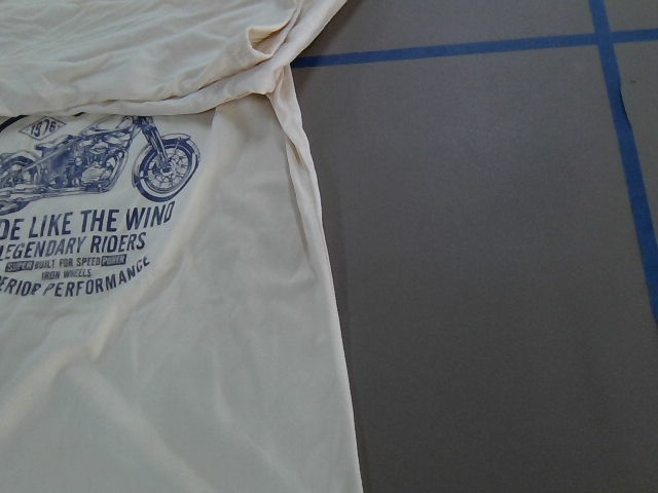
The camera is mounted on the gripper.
Q1. Distance between the surface at [225, 113] and the surface at [455, 32] please
Give it in cm. Tell me briefly.
A1. Roughly 17.9 cm.

Q2. Guess how far the surface at [339, 88] is from the lens. Give it in cm. Tell me briefly.
A2. Around 34.5 cm.

Q3. What depth does the camera see the surface at [455, 32] at? Give it in cm. Tell me briefly.
A3. Around 34.7 cm.

Q4. Depth reading at the surface at [604, 401]? Give it in cm. Answer in a sentence.
A4. It's 24.9 cm away.

Q5. I need to know: is the surface at [32, 302] over 10 cm from the camera? Reply YES or NO.
A5. YES

Q6. So how far away from us is the surface at [101, 153] in this picture? Give it in cm. Tell me briefly.
A6. About 35.4 cm from the camera.

